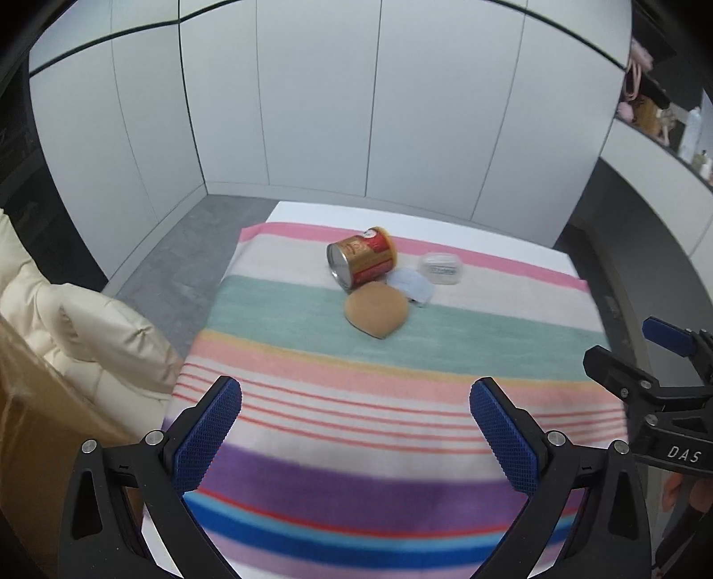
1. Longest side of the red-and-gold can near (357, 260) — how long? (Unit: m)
0.077 m.
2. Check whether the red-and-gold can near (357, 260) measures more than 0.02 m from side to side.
Yes.
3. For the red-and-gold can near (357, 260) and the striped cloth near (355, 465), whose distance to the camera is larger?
The red-and-gold can.
